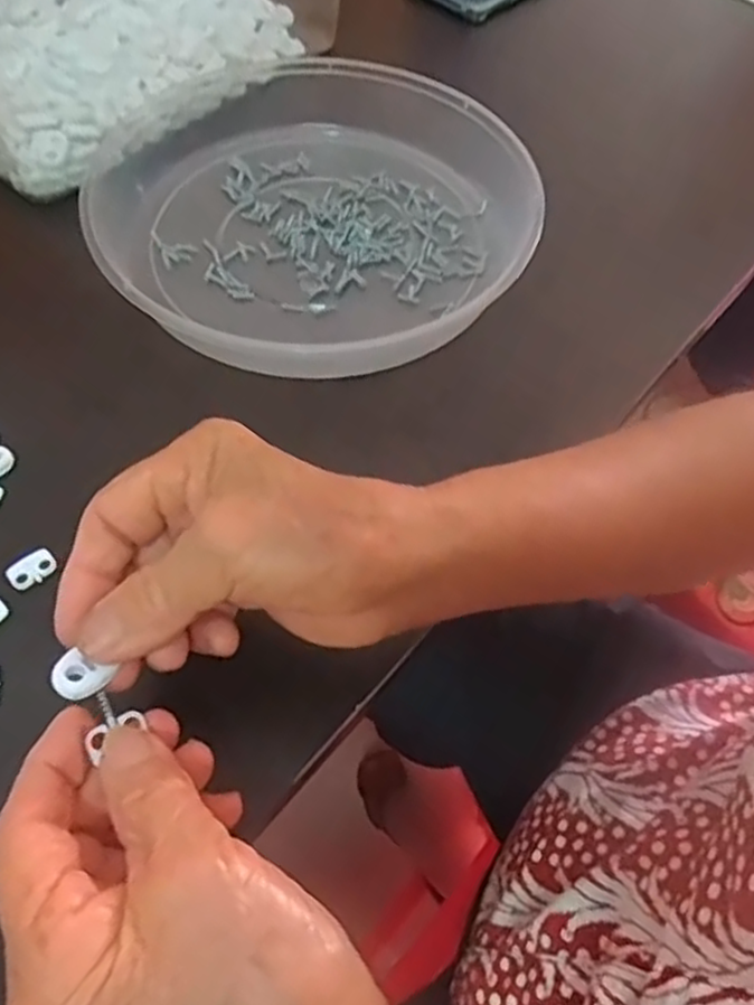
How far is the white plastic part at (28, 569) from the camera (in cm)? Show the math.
Opposite edges: (10, 585), (53, 555)
Real span ≈ 2.2 cm
Span in the image = √((53 - 10)² + (585 - 555)²) = 52 px
Focal length ≈ 790 px
Distance from the camera = focal length · real span / span in the image = 790 · 2.2 / 52 = 33.4 cm
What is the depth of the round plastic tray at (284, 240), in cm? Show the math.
Opposite edges: (79, 219), (544, 219)
Real span ≈ 26.2 cm
Span in the image = 544 - 79 = 465 px
Distance from the camera = focal length · real span / span in the image = 790 · 26.2 / 465 = 44.5 cm
